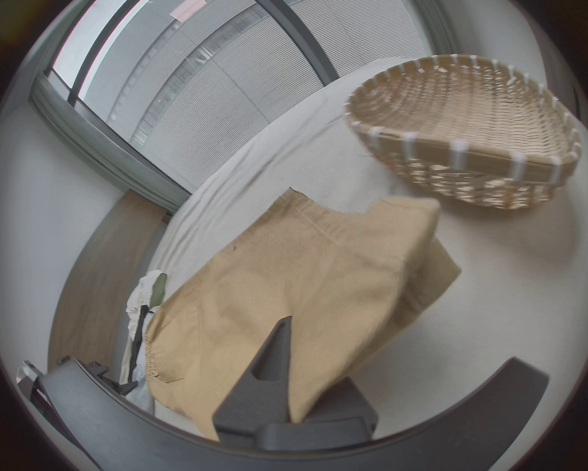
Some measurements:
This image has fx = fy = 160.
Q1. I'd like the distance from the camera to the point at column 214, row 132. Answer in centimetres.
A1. 95.6

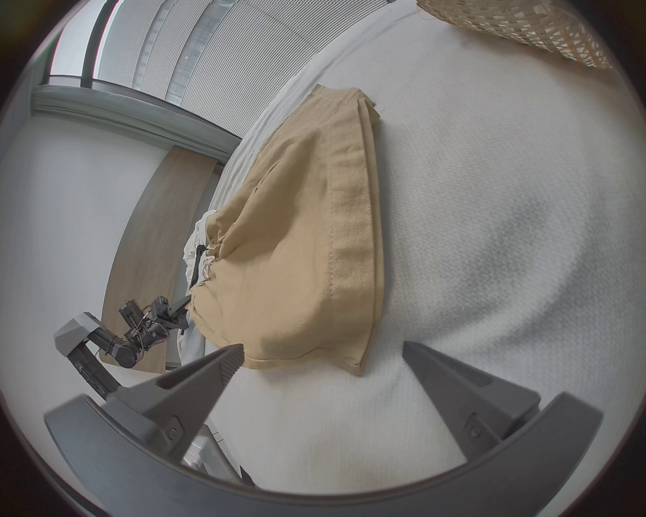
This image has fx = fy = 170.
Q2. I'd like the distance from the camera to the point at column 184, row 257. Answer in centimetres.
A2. 62.1

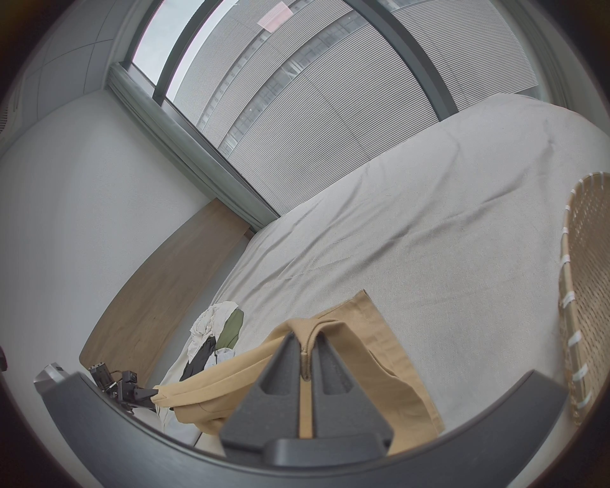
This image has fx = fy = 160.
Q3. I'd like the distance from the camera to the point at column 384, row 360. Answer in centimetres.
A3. 17.5

